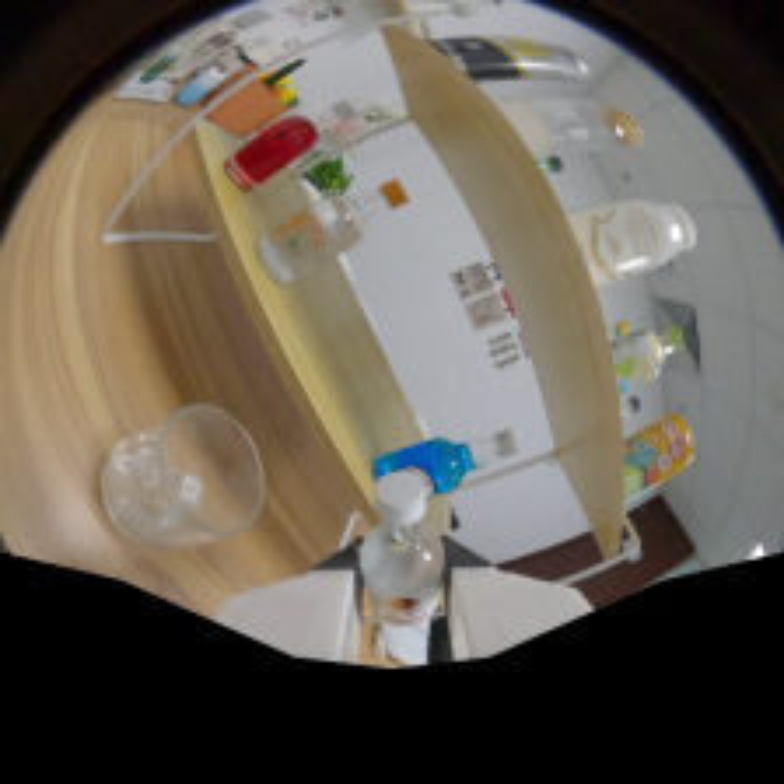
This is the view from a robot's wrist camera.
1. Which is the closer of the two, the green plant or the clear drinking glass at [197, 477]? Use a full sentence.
Comparing how far the green plant and the clear drinking glass at [197, 477] are from the camera, the nearer is the clear drinking glass.
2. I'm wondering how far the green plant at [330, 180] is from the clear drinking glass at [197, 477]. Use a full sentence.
The actual distance between the clear drinking glass at [197, 477] and the green plant at [330, 180] is close to 136.3 centimetres.
